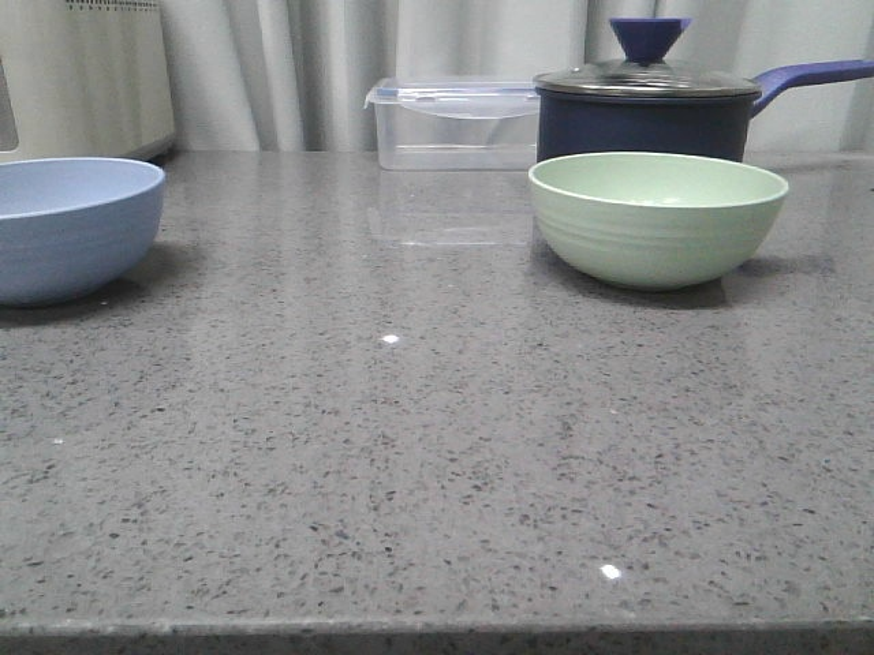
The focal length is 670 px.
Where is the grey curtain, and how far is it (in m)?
(210, 74), 0.716 m
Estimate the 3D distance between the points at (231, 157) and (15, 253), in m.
0.48
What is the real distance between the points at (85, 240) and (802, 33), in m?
0.76
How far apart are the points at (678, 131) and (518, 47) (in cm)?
32.5
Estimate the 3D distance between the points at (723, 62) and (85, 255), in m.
0.72
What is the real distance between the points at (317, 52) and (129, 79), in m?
0.26
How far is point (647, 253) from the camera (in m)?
0.32
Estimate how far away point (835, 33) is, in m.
0.72
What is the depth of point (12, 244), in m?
0.30
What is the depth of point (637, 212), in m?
0.31
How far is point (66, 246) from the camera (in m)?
0.31
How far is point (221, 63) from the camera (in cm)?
71.5
